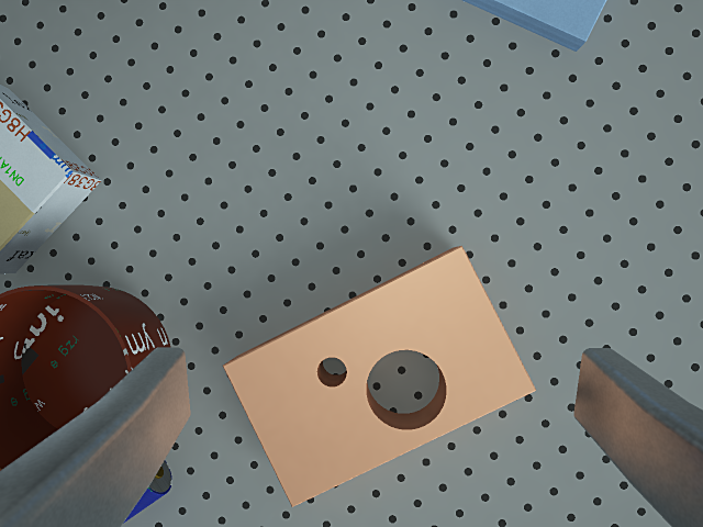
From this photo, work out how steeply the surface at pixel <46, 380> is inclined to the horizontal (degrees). 0 deg.
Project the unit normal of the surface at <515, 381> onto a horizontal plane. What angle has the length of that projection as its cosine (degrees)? 90 deg.
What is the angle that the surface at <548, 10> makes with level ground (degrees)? 0 deg.
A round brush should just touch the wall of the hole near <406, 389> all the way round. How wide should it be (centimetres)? 3.2 cm.
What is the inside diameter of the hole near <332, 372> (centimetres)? 1.2 cm.
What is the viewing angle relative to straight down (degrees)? 3 deg.
